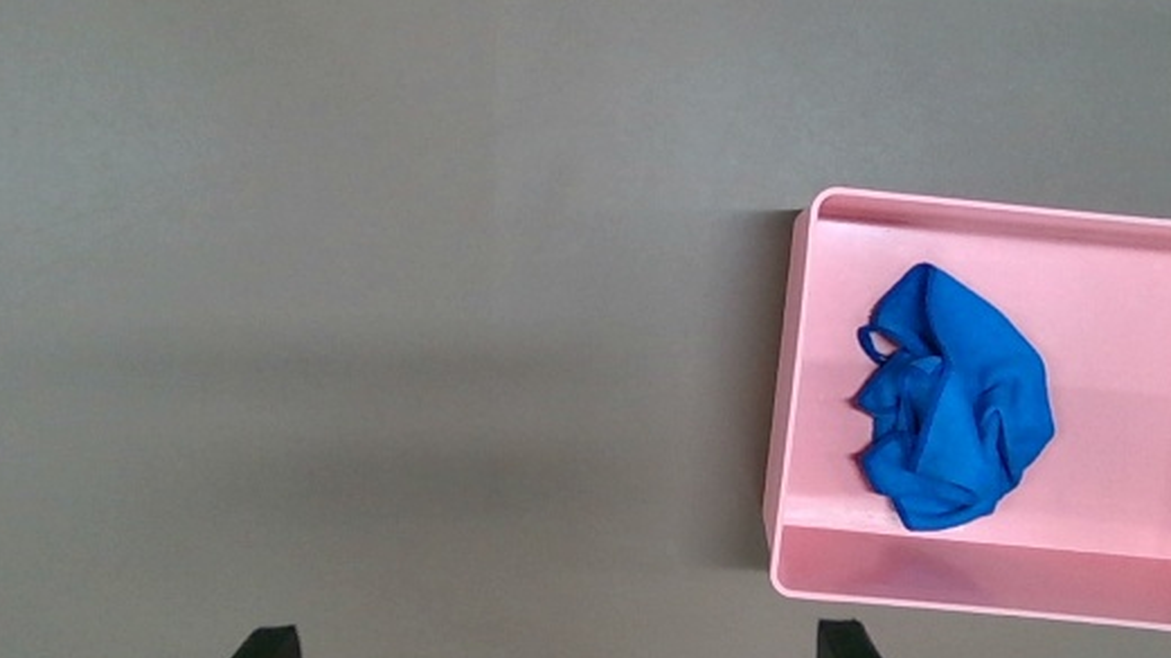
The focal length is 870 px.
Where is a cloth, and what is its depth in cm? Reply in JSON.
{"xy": [960, 408], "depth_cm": 55.7}
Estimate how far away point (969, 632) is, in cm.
62.5
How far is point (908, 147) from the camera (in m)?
0.587
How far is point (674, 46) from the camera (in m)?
0.582
